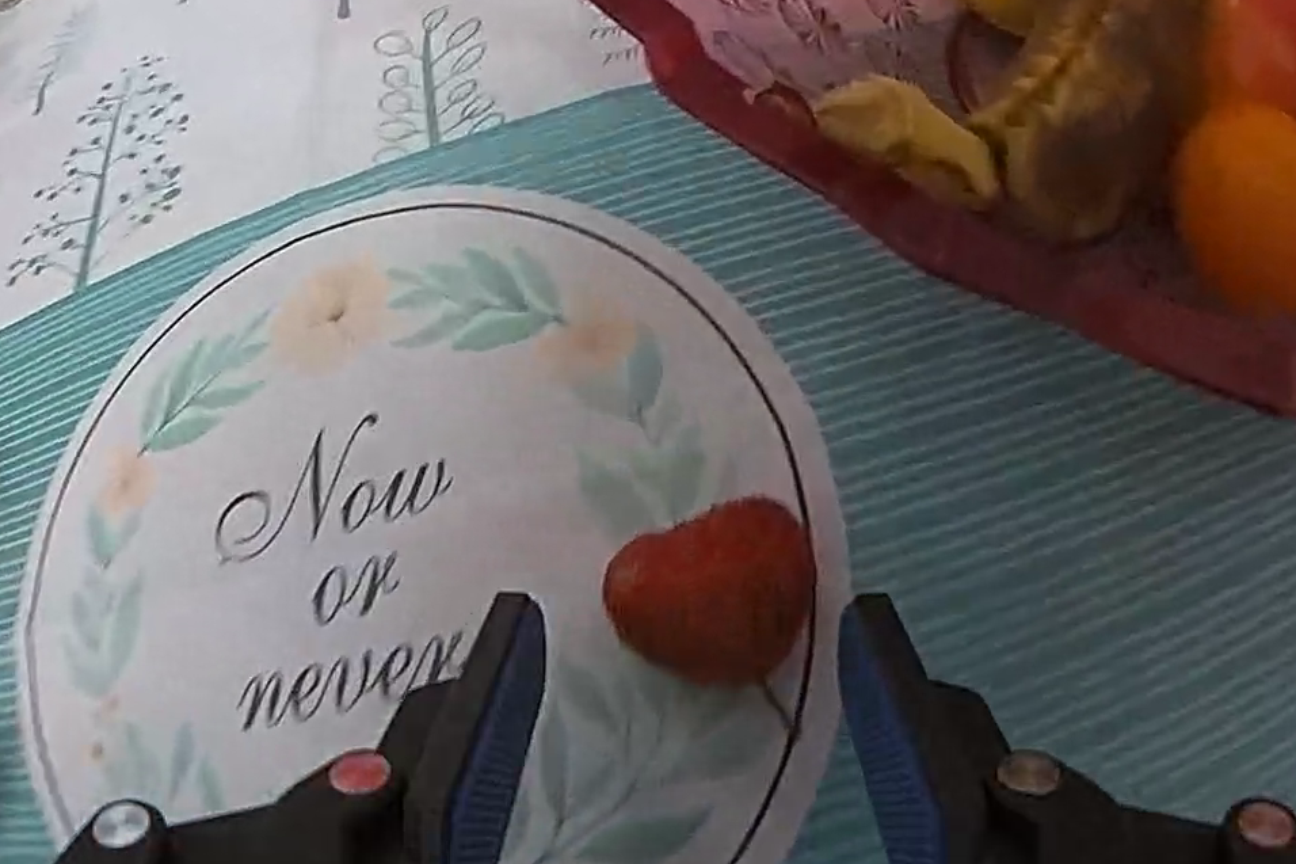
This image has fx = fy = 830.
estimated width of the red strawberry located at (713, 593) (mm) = 32
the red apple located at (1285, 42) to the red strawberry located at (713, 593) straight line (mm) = 151
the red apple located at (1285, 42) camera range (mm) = 121
